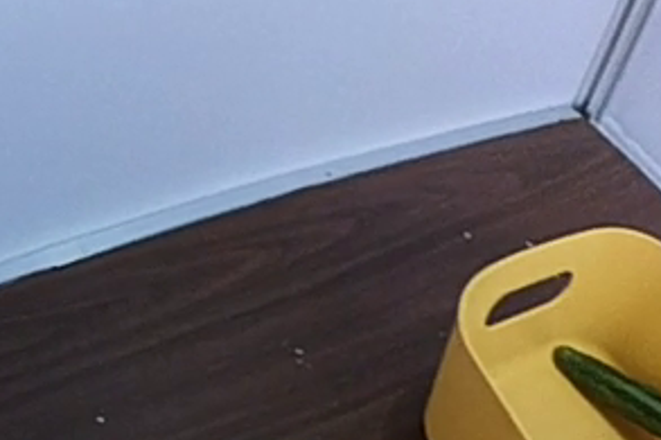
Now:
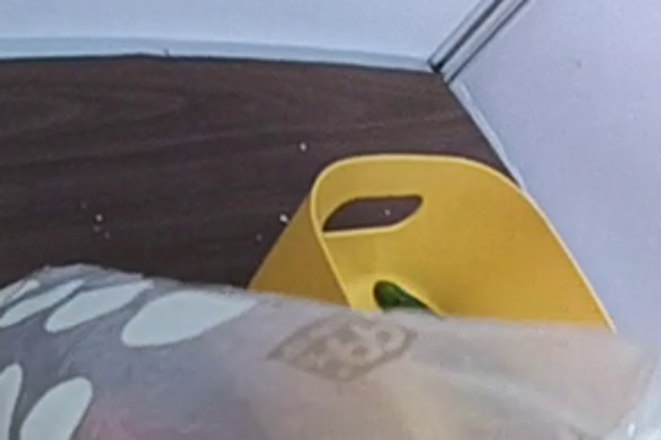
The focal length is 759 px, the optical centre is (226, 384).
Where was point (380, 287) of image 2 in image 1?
[558, 352]
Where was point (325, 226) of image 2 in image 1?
[488, 322]
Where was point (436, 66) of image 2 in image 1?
[581, 108]
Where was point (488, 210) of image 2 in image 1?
[635, 266]
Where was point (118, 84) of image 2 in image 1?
[293, 221]
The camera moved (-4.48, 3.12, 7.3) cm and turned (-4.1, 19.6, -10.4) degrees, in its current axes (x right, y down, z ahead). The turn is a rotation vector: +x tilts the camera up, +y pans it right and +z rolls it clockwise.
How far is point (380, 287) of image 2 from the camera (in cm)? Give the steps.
Same point in image 1: (558, 352)
Lens distortion: too large to triangulate
Depth by eye: about 50.7 cm
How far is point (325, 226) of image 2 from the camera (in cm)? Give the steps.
Same point in image 1: (488, 322)
Lens distortion: too large to triangulate
Depth by eye: about 42.7 cm
